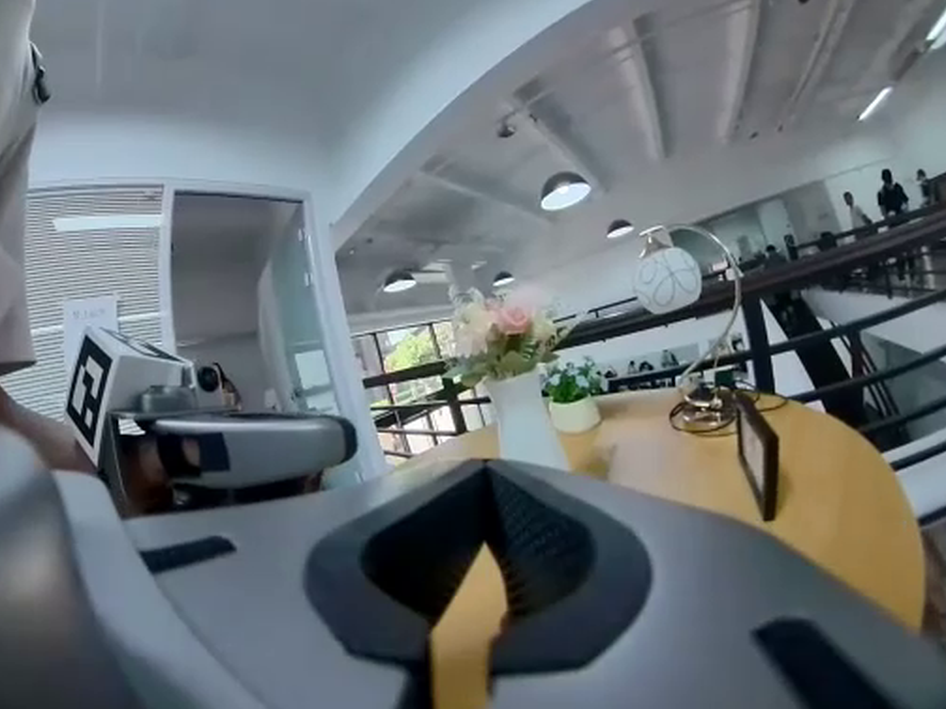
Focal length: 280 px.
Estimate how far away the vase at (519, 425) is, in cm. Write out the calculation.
Physical span ≈ 6.1 cm
Edges: (499, 430), (550, 418)
Apparent span = √((550 − 499)² + (430 − 418)²) = 52 px
Depth = focal length × physical span / apparent span = 280 × 6.1 / 52 = 32.8 cm
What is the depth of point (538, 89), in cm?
256.8
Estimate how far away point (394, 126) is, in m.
1.340
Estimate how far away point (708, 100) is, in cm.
283.8
